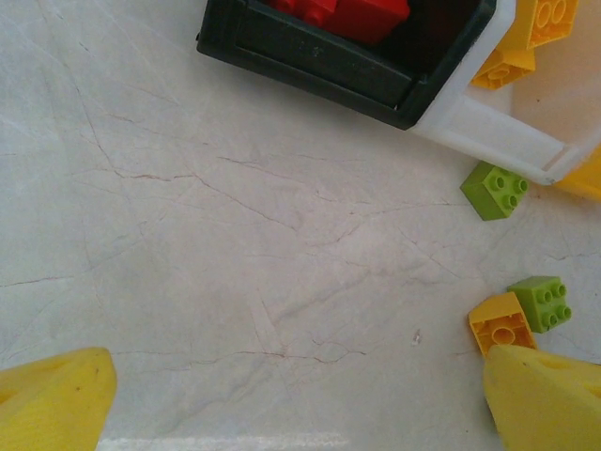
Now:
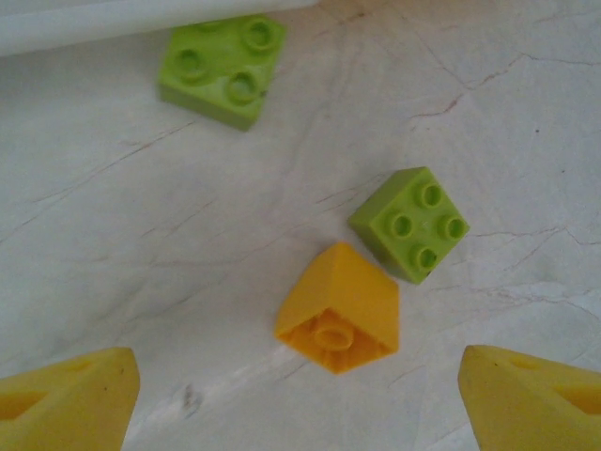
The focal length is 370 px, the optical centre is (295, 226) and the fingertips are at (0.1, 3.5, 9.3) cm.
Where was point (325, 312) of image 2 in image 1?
[513, 315]
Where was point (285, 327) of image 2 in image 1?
[483, 319]
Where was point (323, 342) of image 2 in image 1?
[496, 336]
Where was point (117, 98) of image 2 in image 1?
[446, 178]
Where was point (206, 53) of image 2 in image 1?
[504, 182]
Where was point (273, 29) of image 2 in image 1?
[527, 186]
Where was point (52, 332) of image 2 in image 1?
[383, 263]
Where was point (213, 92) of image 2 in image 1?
[498, 197]
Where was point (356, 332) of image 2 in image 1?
[519, 334]
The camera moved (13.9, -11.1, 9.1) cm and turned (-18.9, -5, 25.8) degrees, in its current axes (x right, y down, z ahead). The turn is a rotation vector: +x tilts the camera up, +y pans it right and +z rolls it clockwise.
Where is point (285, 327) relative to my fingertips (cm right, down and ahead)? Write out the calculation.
Same point in image 1: (483, 319)
Lens distortion: small
Without the rotation = (483, 319) rotated by (18.9, 5, -25.8) degrees = (523, 97)
Disparity in x = 523 - 285 = 238 px
Pixels from centre = 523 - 295 = 228 px
Depth = (focal length * move right - pixels from centre * move ahead) / disparity = (370 * 13.9 - 228 * 9.1) / 238 = (5143 - 2074.8) / 238 = 3068.2 / 238 = 12.9 cm
Right of the camera = (x - centre x) * depth / focal length = (285 - 295) * 12.9 / 370 = -0.3 cm
Down from the camera = (y - centre y) * depth / focal length = (327 - 226) * 12.9 / 370 = 3.5 cm
From the fingertips = (right, down, depth) - fingertips = (-0.3, 3.5, 12.9) - (0.1, 3.5, 9.3) = (-0.4, 0.0, 3.6) cm
Would closing now pinch that exact spot? no
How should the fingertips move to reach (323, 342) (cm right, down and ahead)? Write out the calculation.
Same point in image 1: (496, 336)
Lens distortion: small
Without the rotation = (496, 336) rotated by (18.9, 5, -25.8) degrees = (541, 107)
Disparity in y = 107 - 342 = -235 px
Pixels from centre = 107 - 226 = -119 px
Depth = (focal length * move down - pixels from centre * move ahead) / disparity = (370 * (-11.1) - (-119) * 9.1) / (-235) = (-4107 - (-1082.9)) / (-235) = -3024.1 / (-235) = 12.9 cm
Right of the camera = (x - centre x) * depth / focal length = (323 - 295) * 12.9 / 370 = 1.0 cm
Down from the camera = (y - centre y) * depth / focal length = (342 - 226) * 12.9 / 370 = 4.0 cm
From the fingertips = (right, down, depth) - fingertips = (1.0, 4.0, 12.9) - (0.1, 3.5, 9.3) = (0.9, 0.5, 3.6) cm
Would closing now pinch that exact spot? no
